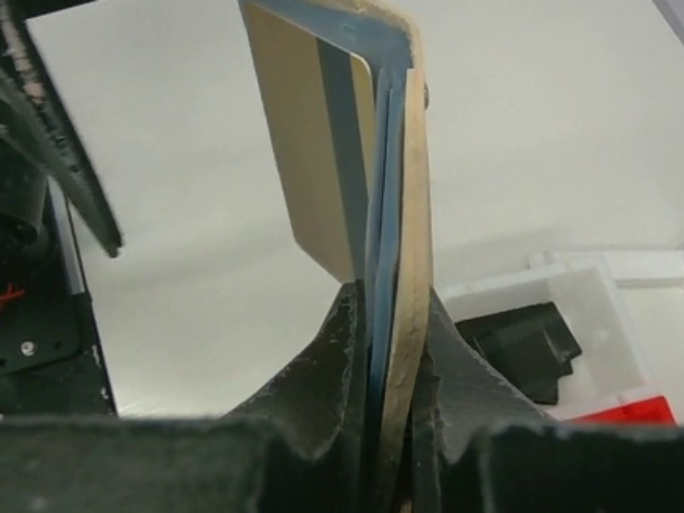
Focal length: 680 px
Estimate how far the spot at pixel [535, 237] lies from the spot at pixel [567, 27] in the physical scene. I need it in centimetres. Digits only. 29.0
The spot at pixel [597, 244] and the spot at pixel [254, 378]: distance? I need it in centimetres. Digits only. 34.7
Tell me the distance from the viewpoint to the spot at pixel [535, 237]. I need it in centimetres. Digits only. 63.5
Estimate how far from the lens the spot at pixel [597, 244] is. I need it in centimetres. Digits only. 64.0
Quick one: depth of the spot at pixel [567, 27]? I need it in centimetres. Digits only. 75.7
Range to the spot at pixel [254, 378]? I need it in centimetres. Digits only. 55.7
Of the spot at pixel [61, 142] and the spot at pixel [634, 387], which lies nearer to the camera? spot at pixel [61, 142]
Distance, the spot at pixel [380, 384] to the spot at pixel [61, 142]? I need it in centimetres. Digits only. 10.3
